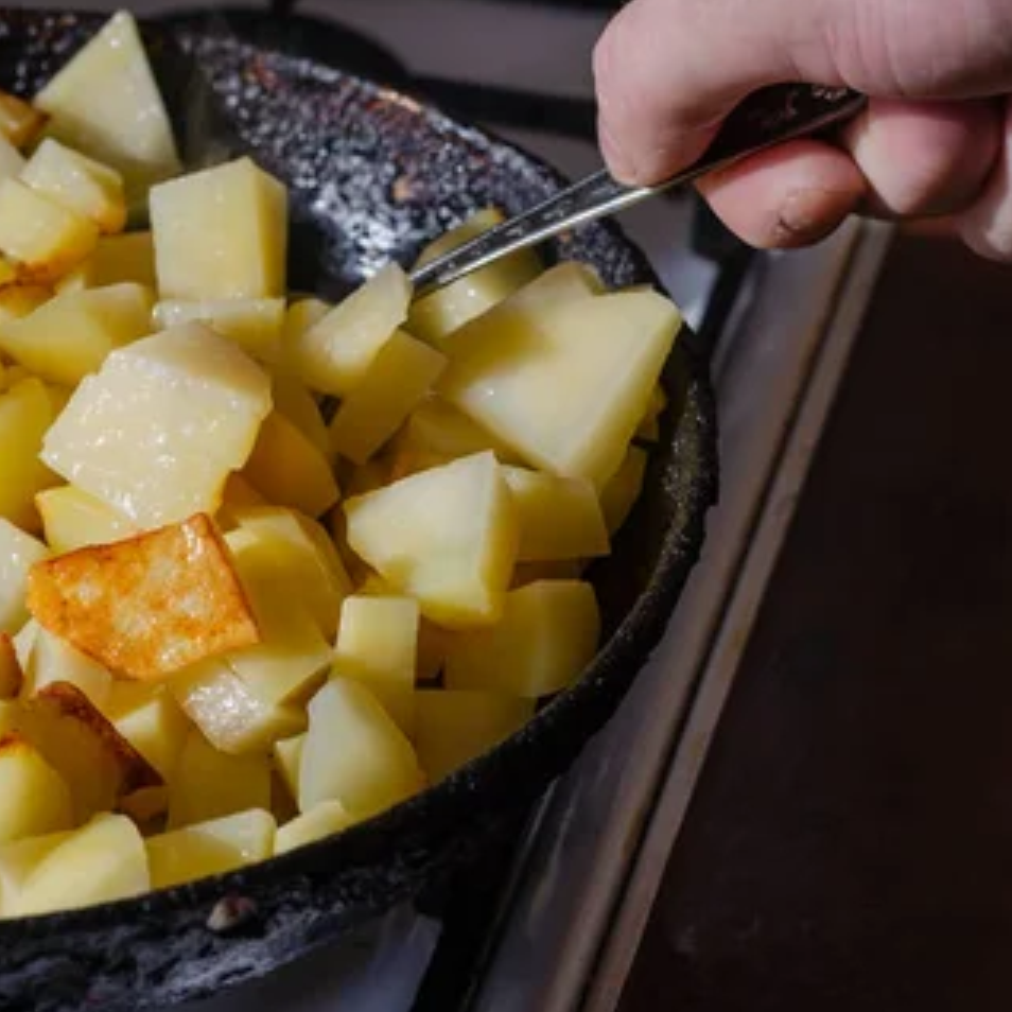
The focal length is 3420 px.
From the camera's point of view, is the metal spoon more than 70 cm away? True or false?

false

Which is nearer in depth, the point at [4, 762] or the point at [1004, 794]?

point at [4, 762]

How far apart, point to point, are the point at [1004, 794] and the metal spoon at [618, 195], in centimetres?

13.0

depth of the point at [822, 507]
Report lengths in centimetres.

67.7

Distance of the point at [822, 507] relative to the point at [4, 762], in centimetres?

22.1

